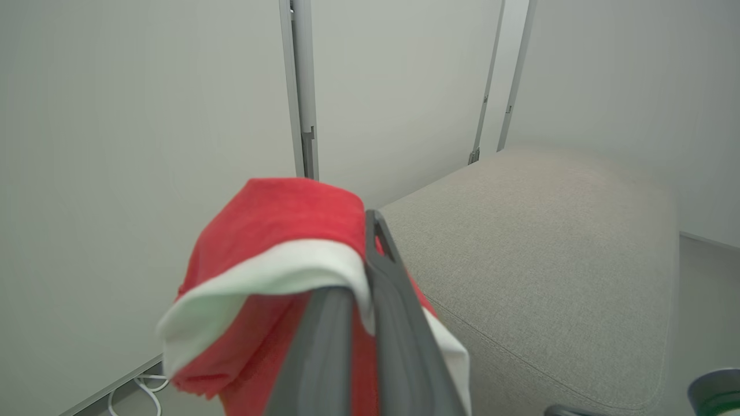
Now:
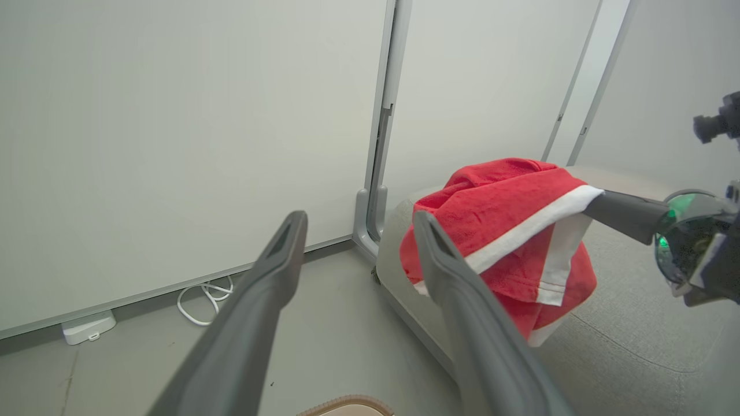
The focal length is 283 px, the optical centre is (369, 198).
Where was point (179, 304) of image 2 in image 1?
[111, 408]
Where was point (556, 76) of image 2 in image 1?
[475, 61]
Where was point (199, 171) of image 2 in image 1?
[86, 264]
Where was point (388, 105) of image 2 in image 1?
[309, 128]
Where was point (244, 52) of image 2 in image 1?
[106, 111]
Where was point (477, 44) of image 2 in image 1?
[392, 45]
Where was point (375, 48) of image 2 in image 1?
[278, 71]
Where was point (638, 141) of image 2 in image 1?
[558, 114]
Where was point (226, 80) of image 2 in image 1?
[90, 151]
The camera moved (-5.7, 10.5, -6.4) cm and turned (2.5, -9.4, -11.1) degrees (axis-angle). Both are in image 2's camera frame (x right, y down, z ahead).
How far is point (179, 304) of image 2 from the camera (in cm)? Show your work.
Same point in image 1: (111, 408)
Lens distortion: too large to triangulate
Estimated depth ≈ 70.4 cm
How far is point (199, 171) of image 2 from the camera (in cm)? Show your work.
Same point in image 1: (86, 264)
Lens distortion: too large to triangulate
Estimated depth ≈ 59.5 cm
